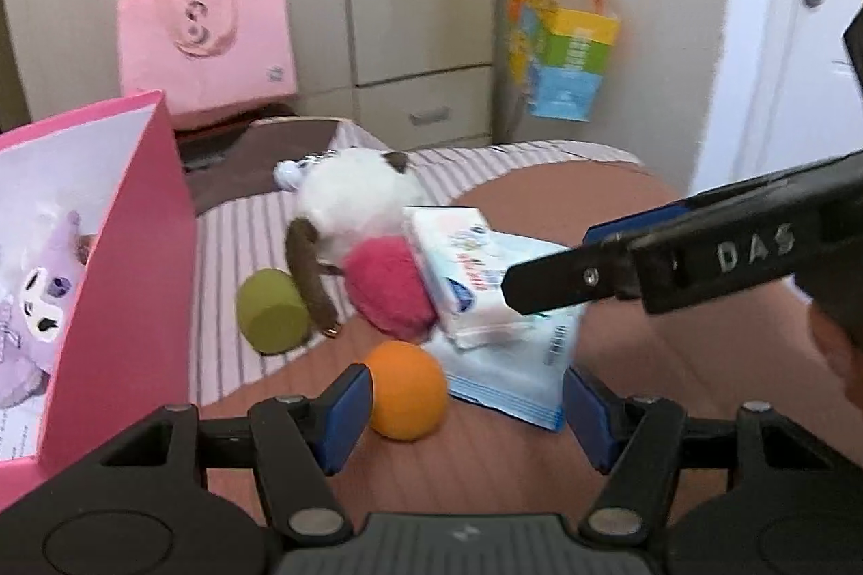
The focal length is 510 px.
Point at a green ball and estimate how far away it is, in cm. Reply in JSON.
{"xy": [271, 313], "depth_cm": 23.8}
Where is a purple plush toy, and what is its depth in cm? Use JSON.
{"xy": [31, 326], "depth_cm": 20.1}
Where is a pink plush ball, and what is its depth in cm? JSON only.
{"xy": [389, 293], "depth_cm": 25.6}
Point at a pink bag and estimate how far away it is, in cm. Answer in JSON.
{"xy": [208, 36], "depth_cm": 73.6}
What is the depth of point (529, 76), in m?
0.822
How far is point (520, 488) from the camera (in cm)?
19.8
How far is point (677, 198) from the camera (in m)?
0.405
